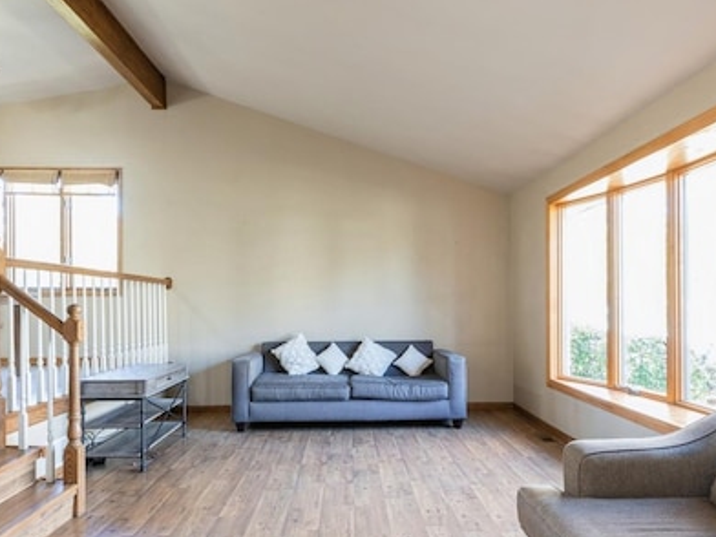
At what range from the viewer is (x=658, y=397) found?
3.32 metres

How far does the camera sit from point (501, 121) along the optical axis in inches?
150

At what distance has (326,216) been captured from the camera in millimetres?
5573

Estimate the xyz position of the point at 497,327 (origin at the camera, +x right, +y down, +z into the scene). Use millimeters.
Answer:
(1572, 684, 5554)

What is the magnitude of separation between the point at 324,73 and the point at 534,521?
346cm

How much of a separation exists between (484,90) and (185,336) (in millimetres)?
3904

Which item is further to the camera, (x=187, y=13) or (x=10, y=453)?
(x=187, y=13)

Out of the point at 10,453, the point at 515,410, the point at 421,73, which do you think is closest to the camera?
the point at 10,453

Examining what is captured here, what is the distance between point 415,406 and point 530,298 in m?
1.62

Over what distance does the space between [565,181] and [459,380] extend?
1971 millimetres

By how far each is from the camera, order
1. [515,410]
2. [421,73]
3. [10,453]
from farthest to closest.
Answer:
[515,410] → [421,73] → [10,453]

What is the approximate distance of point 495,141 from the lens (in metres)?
4.23

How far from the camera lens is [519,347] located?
5.28m

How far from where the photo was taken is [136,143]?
5.56 metres

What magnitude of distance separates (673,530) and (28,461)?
294 cm

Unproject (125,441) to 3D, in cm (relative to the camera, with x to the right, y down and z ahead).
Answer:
(-187, 140, 386)

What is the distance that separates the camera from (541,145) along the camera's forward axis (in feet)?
13.2

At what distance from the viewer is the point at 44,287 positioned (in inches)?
187

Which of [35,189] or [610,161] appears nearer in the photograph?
[610,161]

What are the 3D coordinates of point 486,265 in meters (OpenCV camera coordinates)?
(1.45, -0.01, 5.60)

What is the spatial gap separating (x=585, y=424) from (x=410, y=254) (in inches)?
101

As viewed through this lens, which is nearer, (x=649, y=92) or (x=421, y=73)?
(x=649, y=92)

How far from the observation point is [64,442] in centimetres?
285
